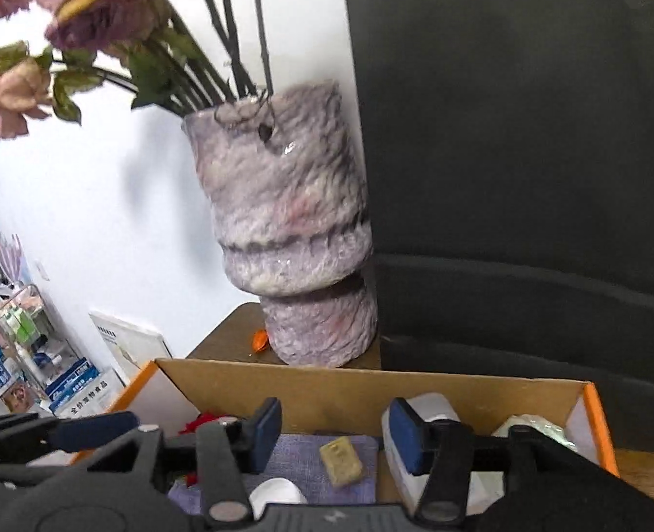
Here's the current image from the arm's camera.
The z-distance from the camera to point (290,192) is 23.4 cm.
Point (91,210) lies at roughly 62.8 cm from the camera.
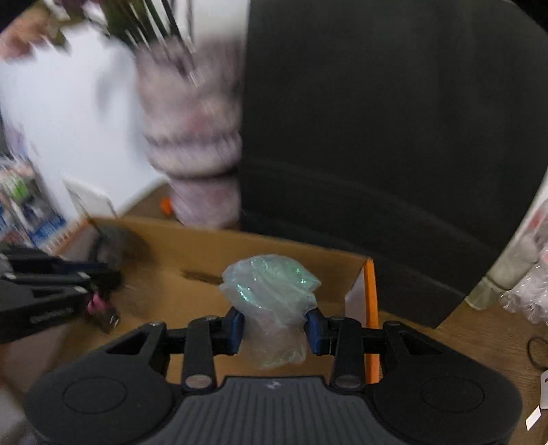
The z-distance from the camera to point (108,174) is 57.3 cm.
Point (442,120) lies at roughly 12.9 cm from the camera.
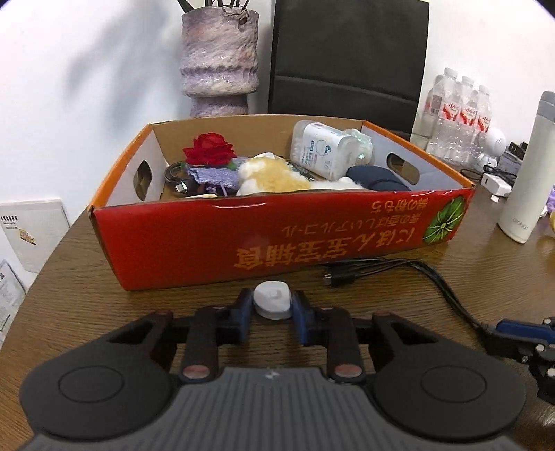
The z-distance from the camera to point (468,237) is 25.8 cm.
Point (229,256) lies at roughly 16.8 cm from the camera.
